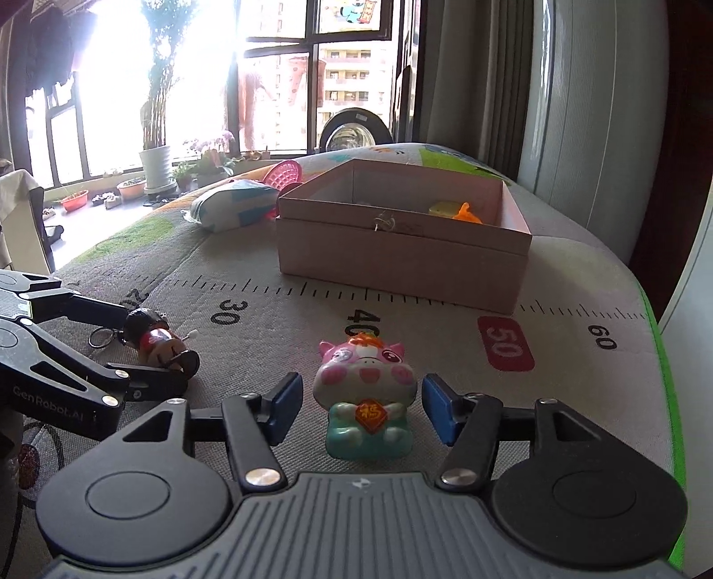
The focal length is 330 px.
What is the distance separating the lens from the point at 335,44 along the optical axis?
1.98m

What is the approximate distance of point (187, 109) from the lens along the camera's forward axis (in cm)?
223.7

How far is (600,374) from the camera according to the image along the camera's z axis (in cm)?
18.9

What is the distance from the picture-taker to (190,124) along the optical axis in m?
2.32

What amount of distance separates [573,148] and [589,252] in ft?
1.02

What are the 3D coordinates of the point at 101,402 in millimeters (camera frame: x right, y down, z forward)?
(-101, 40, 96)

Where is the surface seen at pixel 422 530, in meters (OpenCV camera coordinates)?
(0.010, 0.036, 0.043)

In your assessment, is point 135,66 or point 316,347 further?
point 135,66

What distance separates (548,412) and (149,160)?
293.1 cm

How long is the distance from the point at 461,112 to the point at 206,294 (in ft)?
2.70

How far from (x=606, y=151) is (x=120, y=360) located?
2.511 ft

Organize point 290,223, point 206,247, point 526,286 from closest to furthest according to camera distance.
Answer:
point 290,223
point 526,286
point 206,247

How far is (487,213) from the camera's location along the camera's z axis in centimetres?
37.9

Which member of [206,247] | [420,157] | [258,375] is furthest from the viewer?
[420,157]

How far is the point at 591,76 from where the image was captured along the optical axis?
40.7 centimetres

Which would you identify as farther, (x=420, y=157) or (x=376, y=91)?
(x=376, y=91)

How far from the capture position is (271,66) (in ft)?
6.99

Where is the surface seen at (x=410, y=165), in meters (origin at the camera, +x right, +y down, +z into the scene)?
(0.060, -0.165, 0.380)

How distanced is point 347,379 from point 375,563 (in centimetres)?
8.8

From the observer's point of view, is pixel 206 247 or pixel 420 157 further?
pixel 420 157

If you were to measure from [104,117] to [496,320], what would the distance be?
371.7 cm

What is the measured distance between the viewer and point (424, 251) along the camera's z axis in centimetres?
23.4

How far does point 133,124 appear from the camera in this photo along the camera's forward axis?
7.378ft
